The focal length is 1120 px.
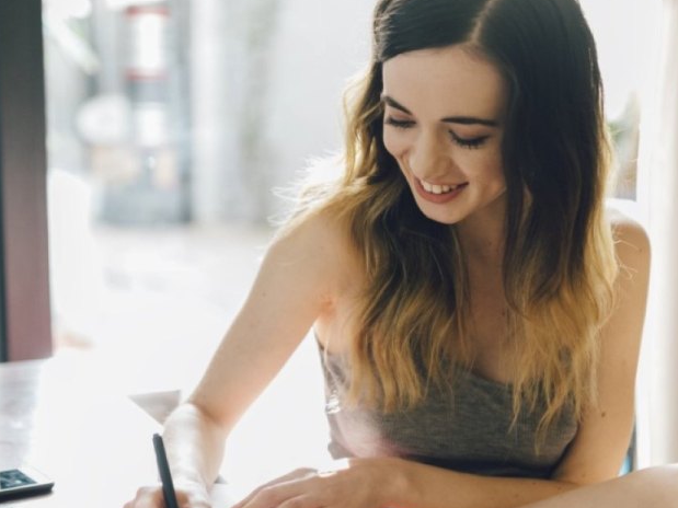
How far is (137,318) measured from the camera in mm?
2531

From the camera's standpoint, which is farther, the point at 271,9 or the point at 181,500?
the point at 271,9

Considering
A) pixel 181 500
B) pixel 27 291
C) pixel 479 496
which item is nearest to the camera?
pixel 181 500

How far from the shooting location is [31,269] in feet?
7.46

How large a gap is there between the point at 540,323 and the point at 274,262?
1.10ft

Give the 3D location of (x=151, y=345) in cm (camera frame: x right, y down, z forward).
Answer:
(-42, 21, 255)

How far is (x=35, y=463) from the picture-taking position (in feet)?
4.20

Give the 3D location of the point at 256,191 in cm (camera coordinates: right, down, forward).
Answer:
(-19, -14, 260)

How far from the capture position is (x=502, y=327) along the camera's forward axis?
140 cm

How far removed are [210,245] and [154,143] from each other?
27 centimetres

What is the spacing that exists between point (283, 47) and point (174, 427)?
1.42 m

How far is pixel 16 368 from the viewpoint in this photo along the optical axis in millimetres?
1760

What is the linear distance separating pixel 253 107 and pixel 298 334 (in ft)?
4.05

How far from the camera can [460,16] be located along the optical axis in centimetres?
122

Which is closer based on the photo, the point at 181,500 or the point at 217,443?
the point at 181,500

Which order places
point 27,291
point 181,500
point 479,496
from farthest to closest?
point 27,291
point 479,496
point 181,500

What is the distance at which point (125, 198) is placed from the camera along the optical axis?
2460 mm

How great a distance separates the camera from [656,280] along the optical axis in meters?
2.53

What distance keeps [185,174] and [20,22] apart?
0.50 metres

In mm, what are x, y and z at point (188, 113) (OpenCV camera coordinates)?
(-327, -307, 2480)

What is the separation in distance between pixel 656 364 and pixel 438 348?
1326mm

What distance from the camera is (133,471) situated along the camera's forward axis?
1259mm

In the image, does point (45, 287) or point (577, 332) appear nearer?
point (577, 332)
